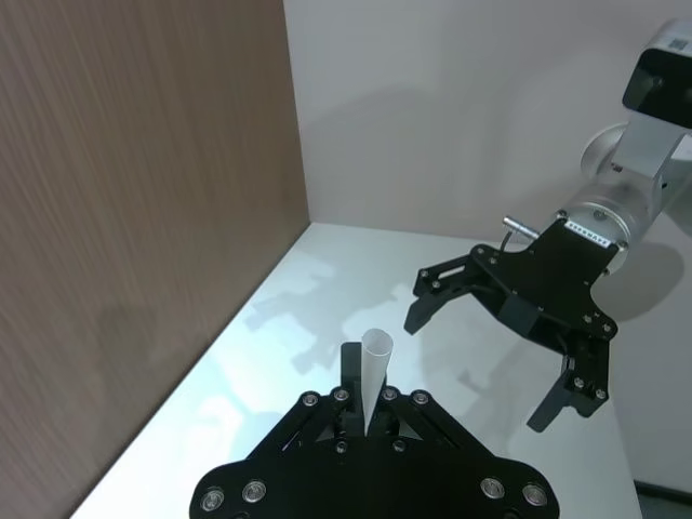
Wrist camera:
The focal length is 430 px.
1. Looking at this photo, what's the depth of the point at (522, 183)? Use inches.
28.7
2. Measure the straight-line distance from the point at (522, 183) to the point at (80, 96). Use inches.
25.4
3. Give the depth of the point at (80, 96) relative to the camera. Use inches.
14.2
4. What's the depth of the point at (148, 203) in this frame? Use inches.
17.7
